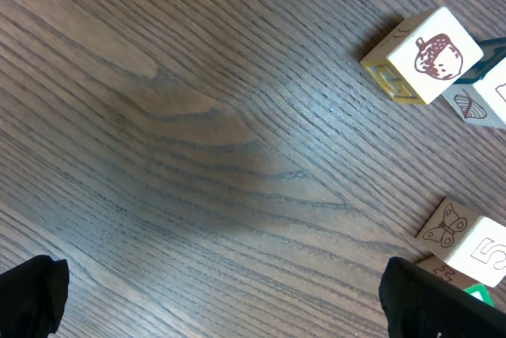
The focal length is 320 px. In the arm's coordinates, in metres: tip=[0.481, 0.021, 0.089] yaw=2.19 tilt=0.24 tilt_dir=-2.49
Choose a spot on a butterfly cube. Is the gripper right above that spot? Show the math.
Butterfly cube: pixel (476, 244)
Spot straight below the gripper: (212, 187)
Error right in the image ≈ 0.134 m
Error up in the image ≈ -0.019 m
Image right, in the arm's axes = (cos(yaw), sin(yaw)) = (cos(2.19), sin(2.19)) = (-0.580, 0.814)
Image up, in the arm's axes = (-sin(yaw), cos(yaw)) = (-0.814, -0.580)
Move = error right × image right + error up × image up = 0.134 × (-0.580, 0.814) + (-0.019) × (-0.814, -0.580) = (-0.062, 0.120) m
New position = tip + move = (0.481, 0.021) + (-0.062, 0.120) = (0.419, 0.141) m
Length of the move = √((-0.062)² + 0.120²) = 0.135 m
Lined up (within 0.02 m)? 0.135 ≥ 0.02, so no
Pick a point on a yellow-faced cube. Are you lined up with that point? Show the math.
Yellow-faced cube: pixel (428, 52)
Spot straight below the gripper: (212, 187)
Error right in the image ≈ 0.094 m
Error up in the image ≈ 0.073 m
Image right, in the arm's axes = (cos(yaw), sin(yaw)) = (cos(2.19), sin(2.19)) = (-0.580, 0.814)
Image up, in the arm's axes = (-sin(yaw), cos(yaw)) = (-0.814, -0.580)
Move = error right × image right + error up × image up = 0.094 × (-0.580, 0.814) + 0.073 × (-0.814, -0.580) = (-0.114, 0.034) m
New position = tip + move = (0.481, 0.021) + (-0.114, 0.034) = (0.367, 0.055) m
Length of the move = √((-0.114)² + 0.034²) = 0.119 m
Lined up (within 0.02 m)? 0.119 ≥ 0.02, so no
